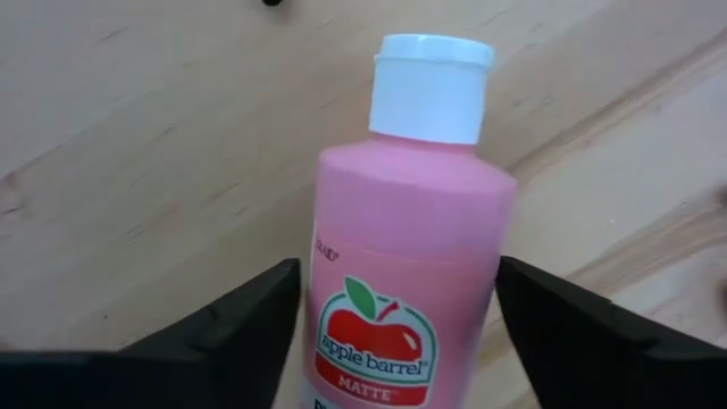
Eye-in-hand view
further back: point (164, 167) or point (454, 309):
Point (164, 167)
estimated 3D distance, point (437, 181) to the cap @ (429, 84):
0.022 meters
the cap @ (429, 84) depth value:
0.078 meters
